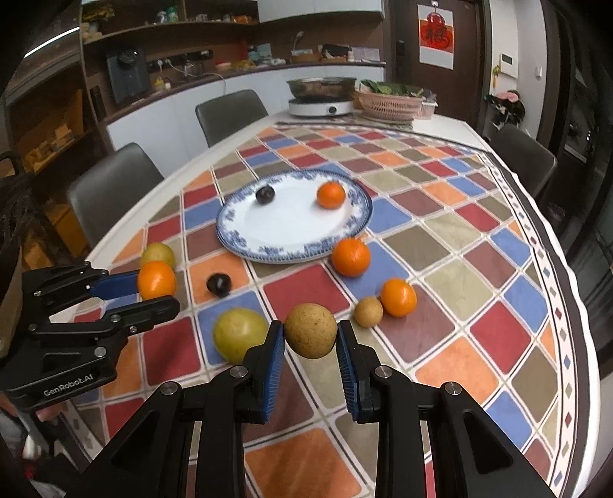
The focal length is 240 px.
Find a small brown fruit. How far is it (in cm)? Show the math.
Position in the image: (368, 311)
Edge pixels: (356, 322), (380, 302)
Size in the image = sqrt((380 - 356)^2 + (322 - 302)^2) = 31 px
True size ≈ 2.7 cm
Distance = focal length * true size / size in the image = 240 * 2.7 / 31 = 20.9 cm
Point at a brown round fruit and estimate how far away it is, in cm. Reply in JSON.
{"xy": [310, 335], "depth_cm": 10.6}
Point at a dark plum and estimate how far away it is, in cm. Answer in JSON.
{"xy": [218, 285], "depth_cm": 22.4}
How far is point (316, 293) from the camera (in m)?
0.23
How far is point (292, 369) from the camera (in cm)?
18.2
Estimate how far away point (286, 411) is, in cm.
15.7
